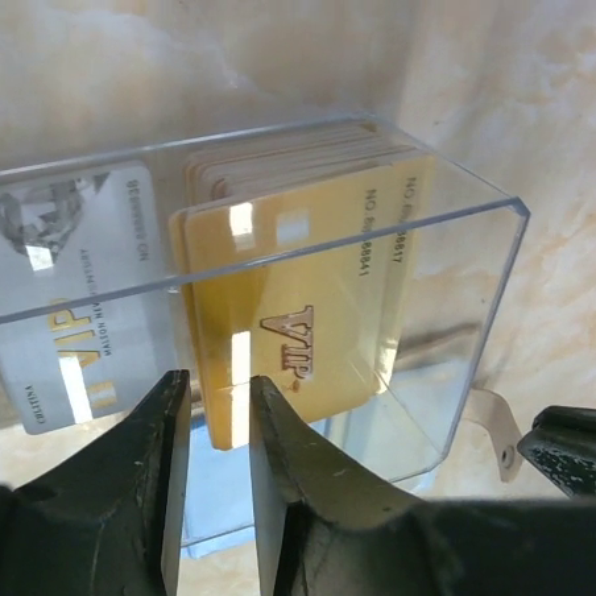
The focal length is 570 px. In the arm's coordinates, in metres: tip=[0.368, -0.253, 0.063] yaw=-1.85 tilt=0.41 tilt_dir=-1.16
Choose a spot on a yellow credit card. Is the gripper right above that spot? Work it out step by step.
Yellow credit card: at (297, 317)
Going straight down, the gripper lands at: (205, 370)
Gap right in the picture ≈ 0.027 m
Gap up in the picture ≈ 0.012 m
Picture right, in the arm's axes = (cos(yaw), sin(yaw)) = (cos(-1.85), sin(-1.85)) = (-0.276, -0.961)
Picture up, in the arm's axes = (-sin(yaw), cos(yaw)) = (0.961, -0.276)
Move = gap right × picture right + gap up × picture up = 0.027 × (-0.276, -0.961) + 0.012 × (0.961, -0.276) = (0.004, -0.029) m
Goal = tip + move = (0.368, -0.253) + (0.004, -0.029) = (0.372, -0.282) m
Length of the move = √(0.004² + (-0.029)²) = 0.029 m
Lined up (within 0.02 m)? 0.029 ≥ 0.02, so no
